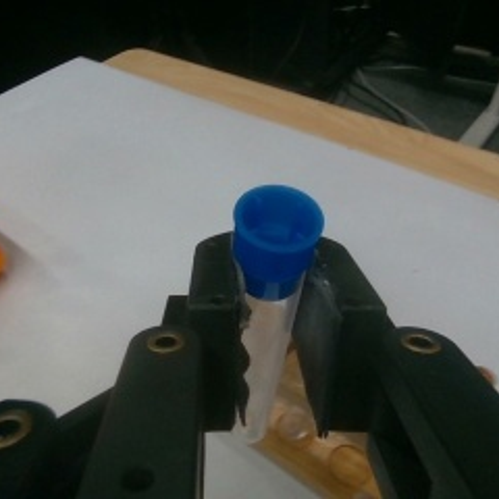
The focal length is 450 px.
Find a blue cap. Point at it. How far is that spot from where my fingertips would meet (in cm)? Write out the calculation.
Where the fingertips would meet: at (257, 275), depth: about 11.2 cm
Blue cap: at (279, 215), depth: about 7.3 cm
Ahead = object depth - fingertip depth = 7.3 - 11.2 = -3.9 cm
Right of the fingertips: about 0.1 cm
Down from the fingertips: about -1.2 cm
Total distance = sqrt(ahead^2 + right^2 + down^2) = sqrt((-3.9)^2 + 0.1^2 + (-1.2)^2) = 4.1 cm
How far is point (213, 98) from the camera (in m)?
0.544
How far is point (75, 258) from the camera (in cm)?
34.5
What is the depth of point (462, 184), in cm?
41.1
